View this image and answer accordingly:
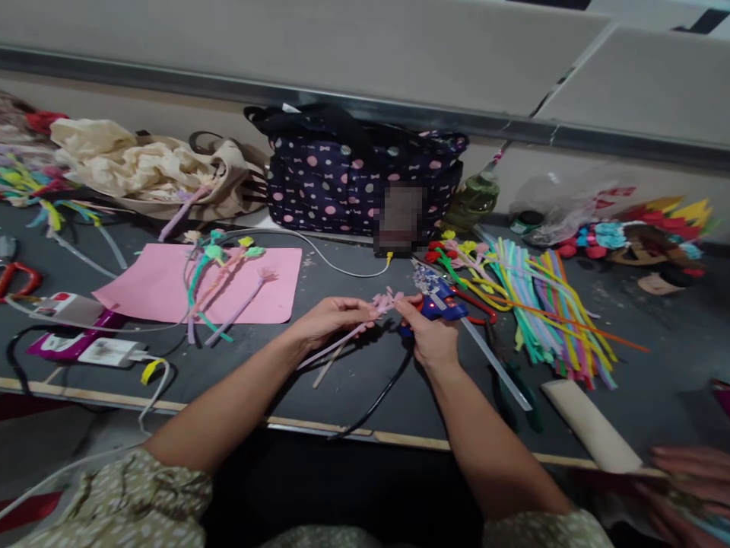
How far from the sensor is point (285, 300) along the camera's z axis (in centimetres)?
41.9

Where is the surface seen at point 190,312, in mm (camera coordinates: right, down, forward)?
(-278, 82, 378)

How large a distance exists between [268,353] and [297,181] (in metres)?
0.384

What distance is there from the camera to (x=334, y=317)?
319 millimetres

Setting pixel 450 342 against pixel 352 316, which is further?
pixel 352 316

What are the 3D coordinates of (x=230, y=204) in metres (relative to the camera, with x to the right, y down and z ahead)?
(-0.277, -0.190, 0.486)

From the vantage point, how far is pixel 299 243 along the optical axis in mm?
508

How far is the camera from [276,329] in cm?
38.5

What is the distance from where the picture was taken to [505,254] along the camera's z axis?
519 millimetres

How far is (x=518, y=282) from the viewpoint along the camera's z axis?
47.5cm

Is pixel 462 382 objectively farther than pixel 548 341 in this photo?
No

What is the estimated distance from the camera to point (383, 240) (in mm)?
491

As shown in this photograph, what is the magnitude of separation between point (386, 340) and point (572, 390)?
0.878ft

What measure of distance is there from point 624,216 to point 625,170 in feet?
0.738

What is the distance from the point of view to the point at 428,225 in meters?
0.496

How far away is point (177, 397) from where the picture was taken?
0.310m

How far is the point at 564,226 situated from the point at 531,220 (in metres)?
0.067

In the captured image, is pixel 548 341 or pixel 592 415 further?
pixel 548 341

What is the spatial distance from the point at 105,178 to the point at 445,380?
0.671 metres

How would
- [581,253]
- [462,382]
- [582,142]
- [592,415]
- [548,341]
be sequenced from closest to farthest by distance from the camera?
[462,382] < [592,415] < [548,341] < [582,142] < [581,253]

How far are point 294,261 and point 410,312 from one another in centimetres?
27.5

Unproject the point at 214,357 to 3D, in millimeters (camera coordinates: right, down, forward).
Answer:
(-222, 163, 350)

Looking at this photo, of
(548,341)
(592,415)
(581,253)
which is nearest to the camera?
(592,415)
